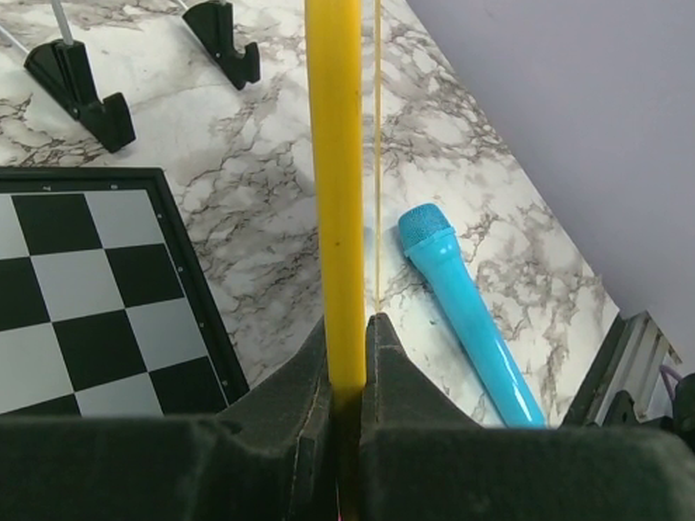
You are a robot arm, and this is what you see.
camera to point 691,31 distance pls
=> 0.639 metres.
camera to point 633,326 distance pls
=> 0.760 metres.
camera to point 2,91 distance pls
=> 0.332 metres.
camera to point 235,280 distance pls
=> 0.371 metres.
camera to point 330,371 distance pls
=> 0.094 metres.
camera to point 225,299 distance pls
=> 0.359 metres.
